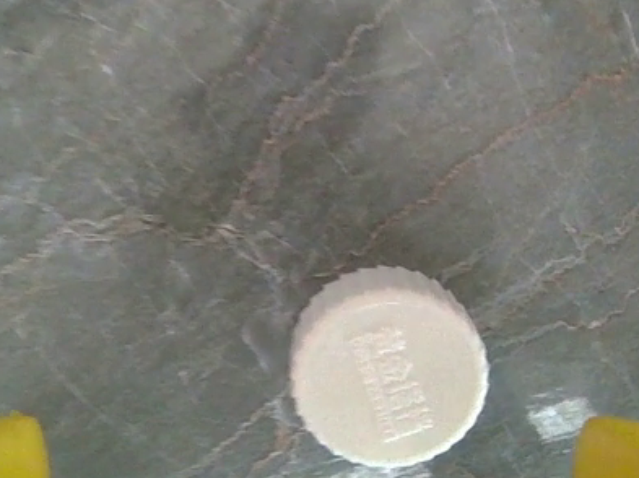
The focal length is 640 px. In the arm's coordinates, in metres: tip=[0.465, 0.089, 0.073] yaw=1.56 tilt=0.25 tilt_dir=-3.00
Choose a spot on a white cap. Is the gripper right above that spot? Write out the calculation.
White cap: at (389, 366)
Where the gripper would land: (318, 344)
Offset right in the image ≈ 0.015 m
Offset up in the image ≈ -0.005 m
Image right, in the arm's axes = (cos(yaw), sin(yaw)) = (cos(1.56), sin(1.56)) = (0.011, 1.000)
Image up, in the arm's axes = (-sin(yaw), cos(yaw)) = (-1.000, 0.011)
Move = offset right × image right + offset up × image up = 0.015 × (0.011, 1.000) + (-0.005) × (-1.000, 0.011) = (0.005, 0.015) m
Target = tip + move = (0.465, 0.089) + (0.005, 0.015) = (0.470, 0.104) m
Length of the move = √(0.005² + 0.015²) = 0.016 m
Lined up (within 0.02 m)? 0.016 < 0.02, so yes
